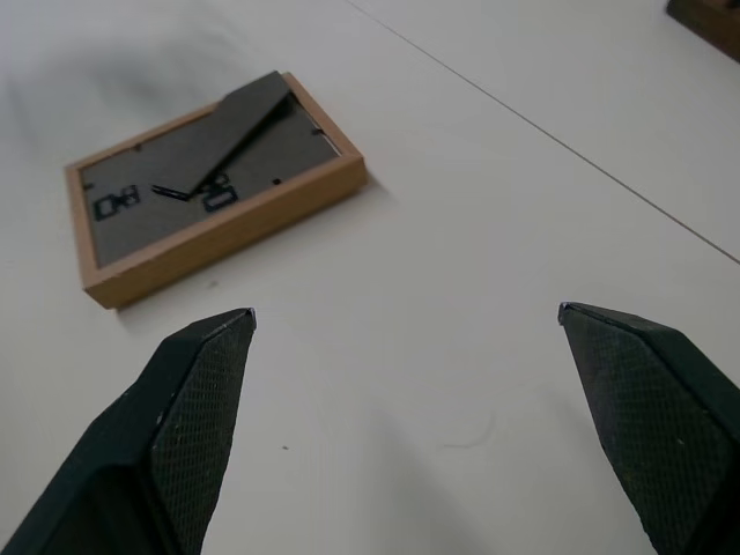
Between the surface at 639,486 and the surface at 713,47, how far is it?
348 mm

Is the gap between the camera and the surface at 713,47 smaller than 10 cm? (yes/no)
No

